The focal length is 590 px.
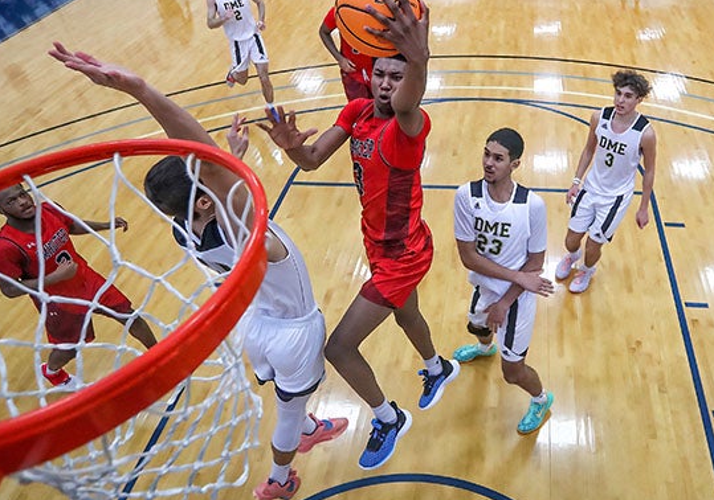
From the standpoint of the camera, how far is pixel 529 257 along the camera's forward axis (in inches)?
108

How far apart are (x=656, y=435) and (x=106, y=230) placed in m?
3.77

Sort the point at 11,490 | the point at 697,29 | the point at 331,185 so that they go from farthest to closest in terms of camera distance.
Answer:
the point at 697,29 > the point at 331,185 > the point at 11,490

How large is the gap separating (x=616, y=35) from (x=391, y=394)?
20.4 ft

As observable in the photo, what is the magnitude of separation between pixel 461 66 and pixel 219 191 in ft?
18.1

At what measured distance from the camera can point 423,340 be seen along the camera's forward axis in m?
3.10

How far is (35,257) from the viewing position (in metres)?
2.98

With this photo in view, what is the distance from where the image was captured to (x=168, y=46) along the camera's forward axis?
825 cm

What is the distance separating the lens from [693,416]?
3175 millimetres

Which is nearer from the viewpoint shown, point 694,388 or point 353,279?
point 694,388

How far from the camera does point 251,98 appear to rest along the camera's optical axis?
6.74 m

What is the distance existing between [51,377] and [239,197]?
2.27 metres

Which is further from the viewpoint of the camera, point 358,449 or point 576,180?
point 576,180

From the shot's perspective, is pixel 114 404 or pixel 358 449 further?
pixel 358 449

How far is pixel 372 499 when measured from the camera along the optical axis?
9.60 feet

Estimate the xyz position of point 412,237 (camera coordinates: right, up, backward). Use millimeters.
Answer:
(251, 57, -2674)

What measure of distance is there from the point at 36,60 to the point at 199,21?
2.35 metres

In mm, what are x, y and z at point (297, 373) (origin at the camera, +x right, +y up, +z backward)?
(-242, -502, -2408)

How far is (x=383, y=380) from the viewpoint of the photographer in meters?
3.52

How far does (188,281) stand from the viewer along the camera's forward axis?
4.30 m

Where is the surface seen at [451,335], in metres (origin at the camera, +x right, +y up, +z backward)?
(0.60, -0.54, -3.76)

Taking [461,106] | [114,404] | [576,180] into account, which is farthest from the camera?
[461,106]

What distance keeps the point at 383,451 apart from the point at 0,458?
6.94 feet
